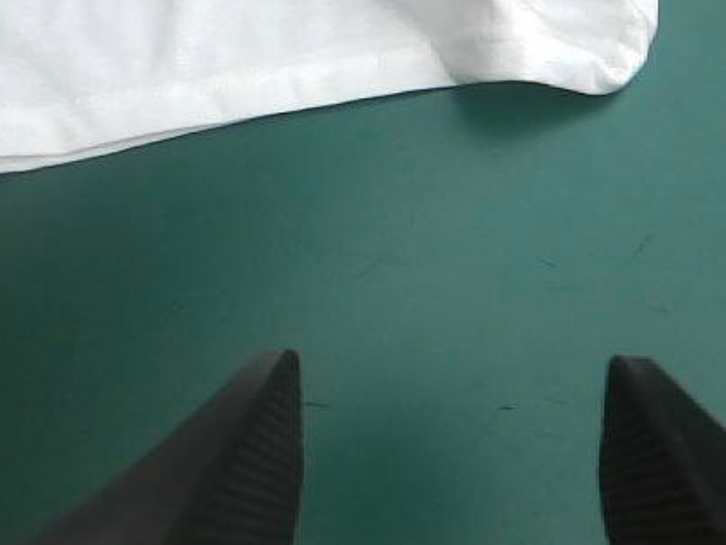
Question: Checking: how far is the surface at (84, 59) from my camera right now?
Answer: Approximately 13.7 inches.

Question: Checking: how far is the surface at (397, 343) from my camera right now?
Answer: The camera is 12.8 inches from the surface at (397, 343).

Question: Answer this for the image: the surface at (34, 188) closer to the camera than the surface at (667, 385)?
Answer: nope

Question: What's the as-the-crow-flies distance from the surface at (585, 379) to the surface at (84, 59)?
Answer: About 8.9 inches.

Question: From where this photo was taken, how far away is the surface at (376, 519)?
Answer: Around 12.4 inches.

